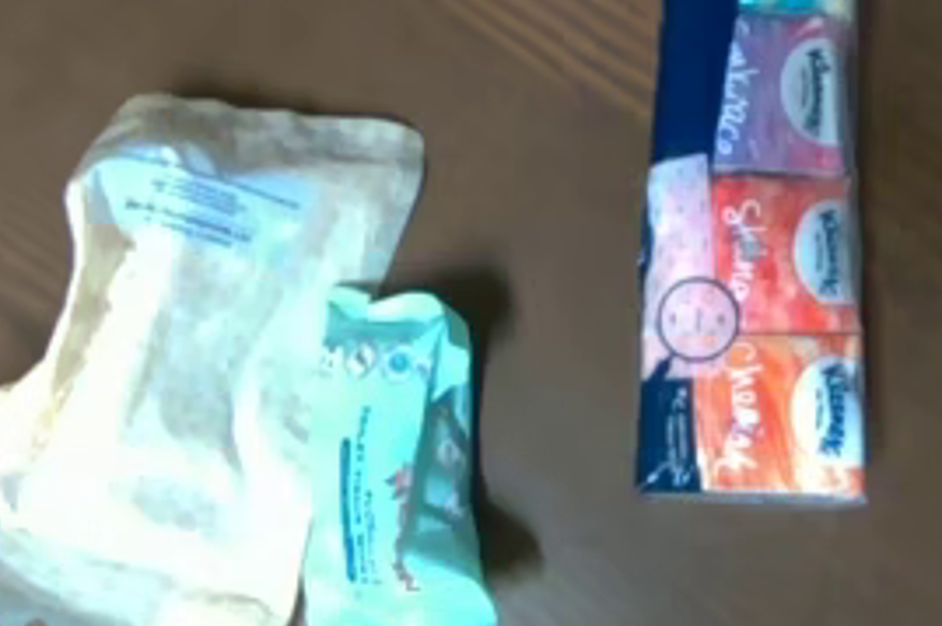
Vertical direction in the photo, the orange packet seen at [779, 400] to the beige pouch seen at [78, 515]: down.
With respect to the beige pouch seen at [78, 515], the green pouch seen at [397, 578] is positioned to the right in the frame.
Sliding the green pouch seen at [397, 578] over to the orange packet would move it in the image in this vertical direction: up.
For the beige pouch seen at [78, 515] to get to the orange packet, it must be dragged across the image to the right.
